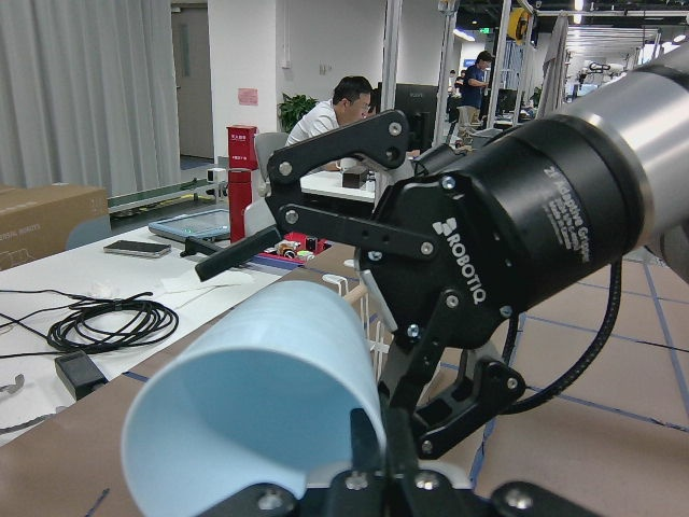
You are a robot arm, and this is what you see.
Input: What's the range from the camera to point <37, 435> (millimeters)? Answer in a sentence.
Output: The distance from the camera to point <37, 435> comes out to 565 millimeters.
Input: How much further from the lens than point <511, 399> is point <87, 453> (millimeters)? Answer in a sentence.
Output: The range offset of point <87, 453> beyond point <511, 399> is 325 millimeters.
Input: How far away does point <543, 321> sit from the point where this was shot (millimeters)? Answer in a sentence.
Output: As far as I can tell, point <543, 321> is 915 millimeters from the camera.
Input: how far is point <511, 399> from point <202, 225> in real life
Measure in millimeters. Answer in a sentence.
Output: A string stretched from point <202, 225> to point <511, 399> would measure 1393 millimeters.
